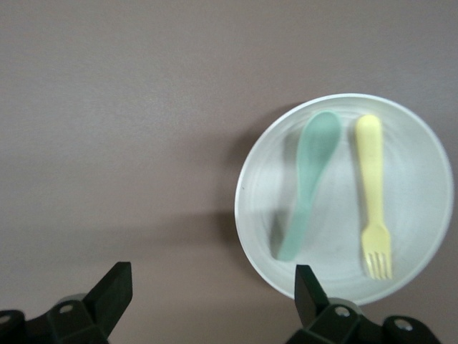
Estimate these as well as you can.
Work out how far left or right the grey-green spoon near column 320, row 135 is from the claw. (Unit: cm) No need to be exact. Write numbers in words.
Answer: right: nine centimetres
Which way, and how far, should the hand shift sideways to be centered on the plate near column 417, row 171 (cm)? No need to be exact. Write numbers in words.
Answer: right: nineteen centimetres
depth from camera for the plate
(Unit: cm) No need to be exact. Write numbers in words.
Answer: twenty-seven centimetres
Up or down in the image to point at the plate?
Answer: up
